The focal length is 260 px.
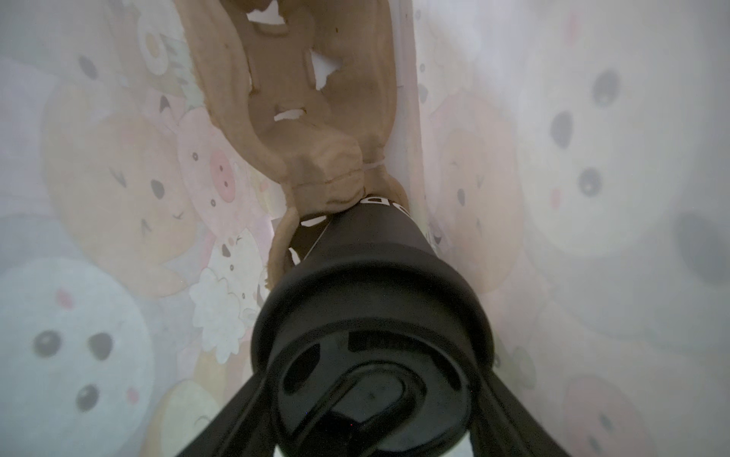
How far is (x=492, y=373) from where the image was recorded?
8.4cm

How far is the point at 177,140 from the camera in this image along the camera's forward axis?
0.359 ft

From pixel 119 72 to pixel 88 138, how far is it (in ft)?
0.09

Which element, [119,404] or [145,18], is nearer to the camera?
[119,404]

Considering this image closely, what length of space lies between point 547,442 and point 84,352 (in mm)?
122

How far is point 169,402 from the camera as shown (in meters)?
0.09

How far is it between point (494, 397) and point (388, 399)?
3.1cm

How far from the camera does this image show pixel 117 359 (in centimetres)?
7.7

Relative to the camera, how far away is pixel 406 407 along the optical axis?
0.07 meters

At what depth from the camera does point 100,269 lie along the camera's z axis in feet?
0.25

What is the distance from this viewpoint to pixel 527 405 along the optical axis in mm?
99

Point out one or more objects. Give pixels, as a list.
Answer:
- takeout coffee [371,316]
- brown pulp carrier [308,118]

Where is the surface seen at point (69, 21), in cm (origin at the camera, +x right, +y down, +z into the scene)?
(-8.6, -5.3, 7.2)

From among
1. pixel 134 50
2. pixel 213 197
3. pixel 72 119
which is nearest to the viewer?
pixel 72 119

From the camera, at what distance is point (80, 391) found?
6.6 cm

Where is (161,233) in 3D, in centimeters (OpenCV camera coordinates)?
(-8.1, 0.4, 9.7)

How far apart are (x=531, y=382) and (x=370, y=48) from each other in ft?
0.56

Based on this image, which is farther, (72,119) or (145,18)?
(145,18)
